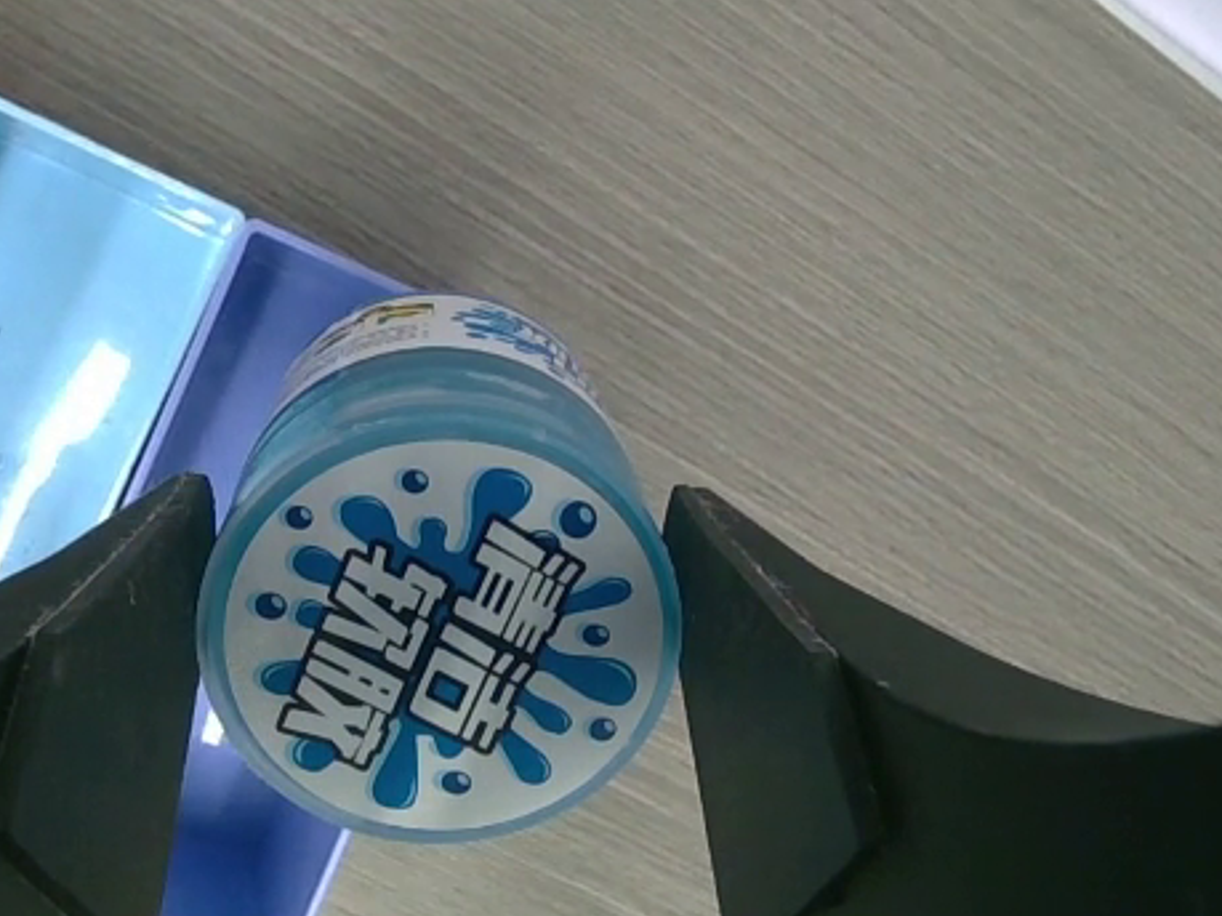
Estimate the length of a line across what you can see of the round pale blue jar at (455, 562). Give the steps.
Real size: about 5.8 cm
Edge pixels: (204, 669), (635, 487)
Size in pixels = sqrt((635 - 204)^2 + (669 - 487)^2) = 468 px
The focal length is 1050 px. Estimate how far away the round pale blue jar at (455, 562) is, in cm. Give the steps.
Distance = focal length * real size / size in pixels = 1050 * 5.8 / 468 = 13.0 cm
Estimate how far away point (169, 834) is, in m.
0.119
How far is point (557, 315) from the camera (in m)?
0.308
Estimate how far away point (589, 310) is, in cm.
31.0
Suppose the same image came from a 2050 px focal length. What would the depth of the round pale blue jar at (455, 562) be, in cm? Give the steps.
Distance = focal length * real size / size in pixels = 2050 * 5.8 / 468 = 25.4 cm
